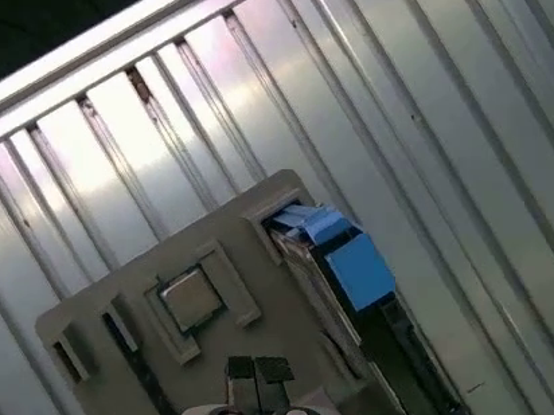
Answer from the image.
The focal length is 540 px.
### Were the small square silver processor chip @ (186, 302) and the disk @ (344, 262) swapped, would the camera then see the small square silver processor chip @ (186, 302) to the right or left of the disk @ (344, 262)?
right

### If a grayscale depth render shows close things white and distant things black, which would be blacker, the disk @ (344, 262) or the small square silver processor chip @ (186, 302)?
the small square silver processor chip

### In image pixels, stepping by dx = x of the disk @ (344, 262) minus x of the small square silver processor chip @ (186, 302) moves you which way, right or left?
right

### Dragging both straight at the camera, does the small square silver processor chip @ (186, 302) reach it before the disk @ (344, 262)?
no

